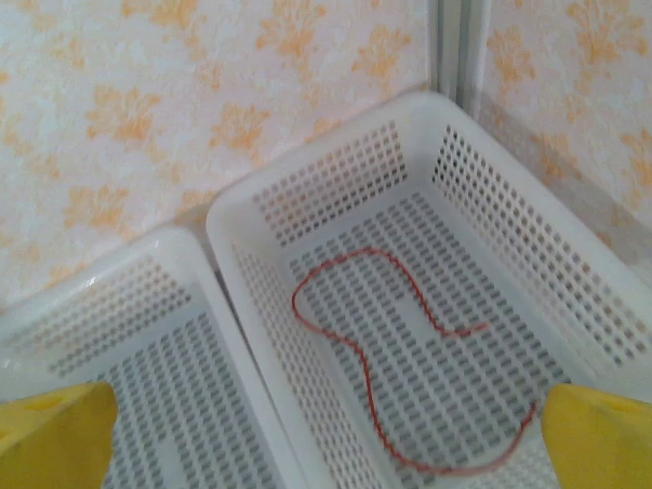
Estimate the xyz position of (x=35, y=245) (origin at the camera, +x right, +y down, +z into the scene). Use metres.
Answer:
(-0.251, 0.000, 0.364)

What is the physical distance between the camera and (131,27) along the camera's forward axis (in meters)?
0.27

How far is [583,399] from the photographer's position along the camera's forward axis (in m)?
0.08

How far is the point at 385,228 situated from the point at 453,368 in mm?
164

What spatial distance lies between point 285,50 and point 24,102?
0.19 meters

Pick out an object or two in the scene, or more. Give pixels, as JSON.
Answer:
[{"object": "single red wire", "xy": [370, 395]}]

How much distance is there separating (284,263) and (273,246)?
2.5 centimetres

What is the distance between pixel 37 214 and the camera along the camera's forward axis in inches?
13.52

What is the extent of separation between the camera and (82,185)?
34.3cm

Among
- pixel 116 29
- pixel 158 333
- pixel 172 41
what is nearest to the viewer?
pixel 116 29

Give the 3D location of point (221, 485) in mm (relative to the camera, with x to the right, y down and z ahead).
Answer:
(-95, 217, 379)

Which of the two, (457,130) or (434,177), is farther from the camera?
(434,177)

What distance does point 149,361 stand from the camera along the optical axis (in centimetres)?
45.5

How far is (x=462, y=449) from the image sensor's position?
353mm

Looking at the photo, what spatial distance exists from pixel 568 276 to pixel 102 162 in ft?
1.26

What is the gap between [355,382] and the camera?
15.61 inches

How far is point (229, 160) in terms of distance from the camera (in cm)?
39.4

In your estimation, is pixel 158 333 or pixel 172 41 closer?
pixel 172 41
